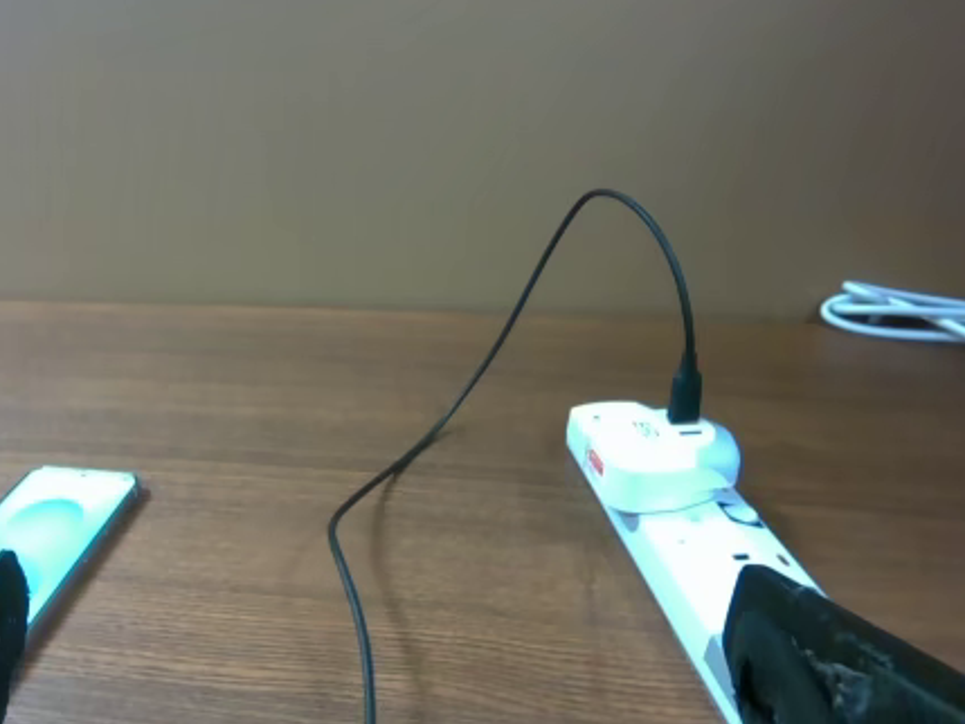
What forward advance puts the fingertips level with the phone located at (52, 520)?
9.1 in

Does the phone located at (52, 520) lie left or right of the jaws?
left

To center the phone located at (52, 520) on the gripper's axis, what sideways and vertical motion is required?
left 6.8 in, then down 7.0 in

